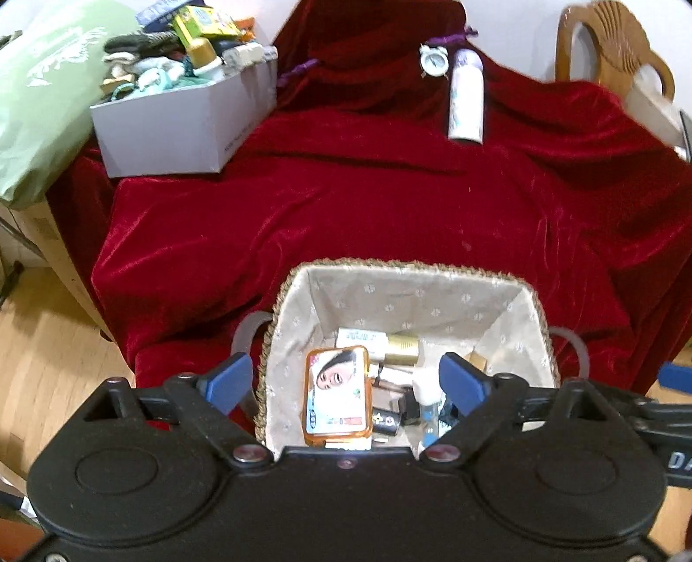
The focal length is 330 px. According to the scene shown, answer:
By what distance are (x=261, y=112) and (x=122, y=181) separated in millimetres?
258

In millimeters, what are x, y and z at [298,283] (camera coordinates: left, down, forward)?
(39, 2, 269)

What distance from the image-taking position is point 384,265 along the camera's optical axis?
0.28 metres

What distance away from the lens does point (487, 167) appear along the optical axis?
45.6 cm

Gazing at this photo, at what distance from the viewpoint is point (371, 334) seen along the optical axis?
1.062 ft

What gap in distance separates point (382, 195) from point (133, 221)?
31.6cm

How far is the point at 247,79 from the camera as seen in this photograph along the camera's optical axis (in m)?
0.39

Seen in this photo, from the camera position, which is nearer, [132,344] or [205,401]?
[205,401]

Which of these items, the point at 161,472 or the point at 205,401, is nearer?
the point at 161,472

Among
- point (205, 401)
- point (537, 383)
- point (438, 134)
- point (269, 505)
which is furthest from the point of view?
point (438, 134)

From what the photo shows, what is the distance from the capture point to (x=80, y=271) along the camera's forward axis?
0.40 metres

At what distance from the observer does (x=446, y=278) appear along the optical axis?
0.932ft

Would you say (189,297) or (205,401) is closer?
(205,401)

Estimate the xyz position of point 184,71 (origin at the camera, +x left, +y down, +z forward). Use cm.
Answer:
(21.5, -27.9, 32.9)

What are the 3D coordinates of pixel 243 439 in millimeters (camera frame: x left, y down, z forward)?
(23, 35, 64)

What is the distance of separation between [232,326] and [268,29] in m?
0.56

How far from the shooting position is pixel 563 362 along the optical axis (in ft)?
0.98

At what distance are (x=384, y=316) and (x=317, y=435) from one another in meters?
0.13

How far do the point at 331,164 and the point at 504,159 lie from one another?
290mm

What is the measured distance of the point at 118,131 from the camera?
0.32 meters

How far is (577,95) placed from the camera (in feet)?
1.34

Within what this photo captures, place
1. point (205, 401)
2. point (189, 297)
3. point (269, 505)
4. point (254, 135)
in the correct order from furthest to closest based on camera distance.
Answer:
point (254, 135) → point (189, 297) → point (205, 401) → point (269, 505)

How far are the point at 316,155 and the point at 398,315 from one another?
255mm
